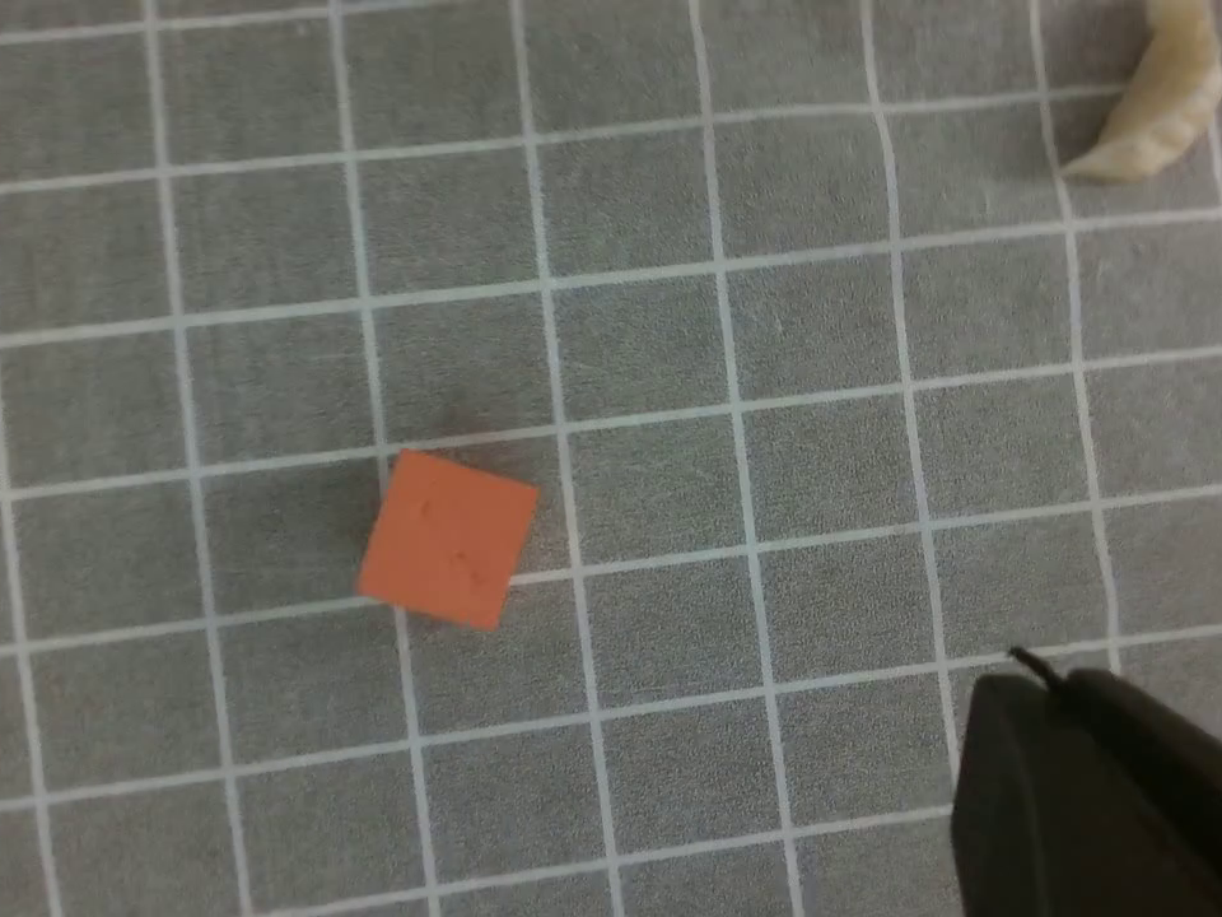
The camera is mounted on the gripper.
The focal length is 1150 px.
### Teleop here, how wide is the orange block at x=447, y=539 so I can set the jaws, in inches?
Roughly 1.4 in.

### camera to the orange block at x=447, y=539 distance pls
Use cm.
The camera is 27.7 cm from the orange block at x=447, y=539.

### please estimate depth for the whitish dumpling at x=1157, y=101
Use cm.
Around 31.7 cm.

